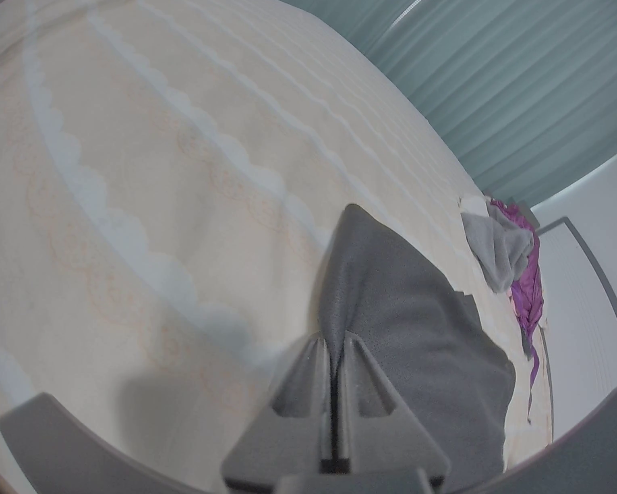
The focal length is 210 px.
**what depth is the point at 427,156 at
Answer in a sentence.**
The point at 427,156 is at a depth of 41.2 centimeters.

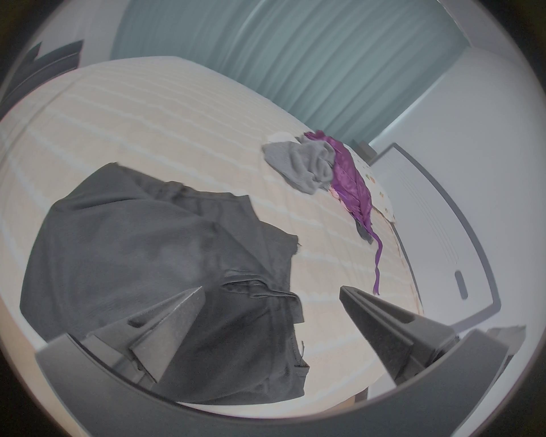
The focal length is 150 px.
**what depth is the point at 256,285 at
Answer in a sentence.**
The point at 256,285 is at a depth of 16.6 centimeters.

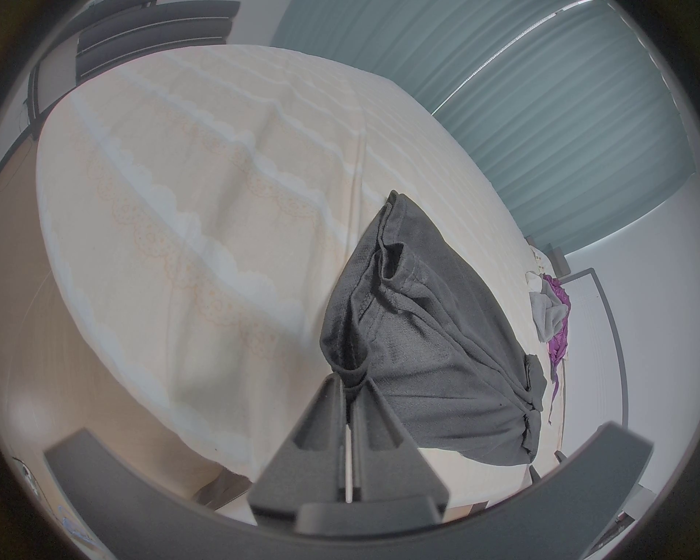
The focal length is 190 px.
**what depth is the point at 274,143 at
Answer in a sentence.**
The point at 274,143 is at a depth of 12.9 centimeters.

